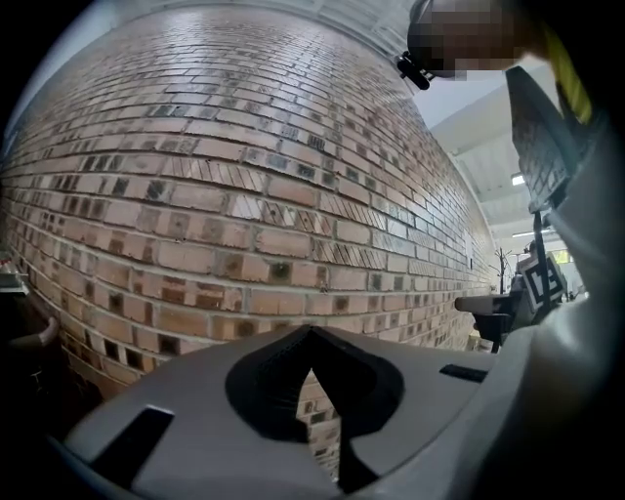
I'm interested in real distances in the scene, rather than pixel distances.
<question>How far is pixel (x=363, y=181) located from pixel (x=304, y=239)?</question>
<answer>27.5 centimetres or so.</answer>
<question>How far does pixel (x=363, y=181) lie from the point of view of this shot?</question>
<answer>Somewhere near 41.7 centimetres.</answer>
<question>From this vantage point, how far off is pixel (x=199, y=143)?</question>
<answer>Maybe 24.3 centimetres.</answer>
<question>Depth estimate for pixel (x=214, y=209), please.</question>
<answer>Roughly 25.3 centimetres from the viewpoint.</answer>
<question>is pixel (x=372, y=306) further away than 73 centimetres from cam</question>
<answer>No.</answer>
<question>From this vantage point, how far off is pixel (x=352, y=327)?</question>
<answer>34.9 centimetres or so.</answer>
